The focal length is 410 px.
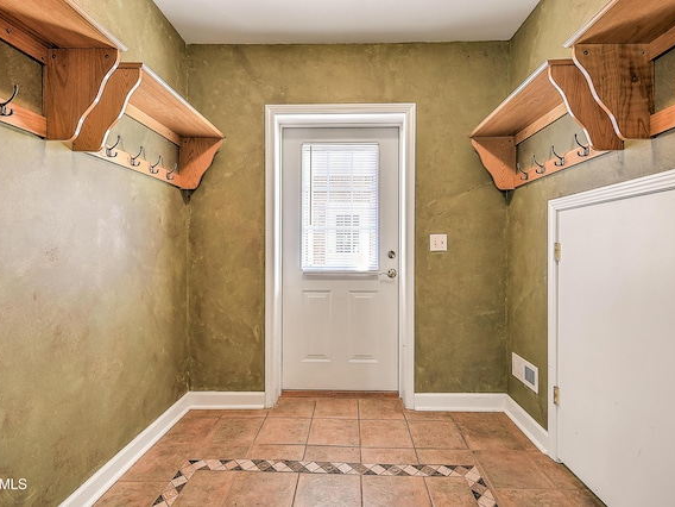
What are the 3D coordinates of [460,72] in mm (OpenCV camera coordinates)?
(815, -1199, 2710)

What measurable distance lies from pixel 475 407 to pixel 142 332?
210 centimetres

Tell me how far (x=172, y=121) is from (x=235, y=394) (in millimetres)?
1760

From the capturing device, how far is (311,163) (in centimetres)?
298

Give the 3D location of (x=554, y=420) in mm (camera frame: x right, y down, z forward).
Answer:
(1100, 846, 2065)

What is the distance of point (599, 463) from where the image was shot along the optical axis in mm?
1699

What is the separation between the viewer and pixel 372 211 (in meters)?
2.96

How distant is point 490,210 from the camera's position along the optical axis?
2714mm

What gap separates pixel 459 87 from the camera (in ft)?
8.89

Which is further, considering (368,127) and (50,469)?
(368,127)

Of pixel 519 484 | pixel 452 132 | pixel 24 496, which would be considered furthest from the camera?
pixel 452 132

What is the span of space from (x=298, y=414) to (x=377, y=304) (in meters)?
0.93

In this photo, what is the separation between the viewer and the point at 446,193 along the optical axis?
107 inches

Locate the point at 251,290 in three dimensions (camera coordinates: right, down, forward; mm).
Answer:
(-576, 251, 2778)

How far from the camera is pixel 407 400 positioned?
2735 millimetres

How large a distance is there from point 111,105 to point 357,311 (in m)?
2.00

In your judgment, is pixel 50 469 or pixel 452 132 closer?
pixel 50 469

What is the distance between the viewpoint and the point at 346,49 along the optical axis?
2.73 meters

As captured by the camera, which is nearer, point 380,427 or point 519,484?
point 519,484

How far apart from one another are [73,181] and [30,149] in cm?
23

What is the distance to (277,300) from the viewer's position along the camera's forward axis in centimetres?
290

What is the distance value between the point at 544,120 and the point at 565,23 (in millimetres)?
452

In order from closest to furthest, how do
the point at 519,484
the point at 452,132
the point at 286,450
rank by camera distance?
1. the point at 519,484
2. the point at 286,450
3. the point at 452,132
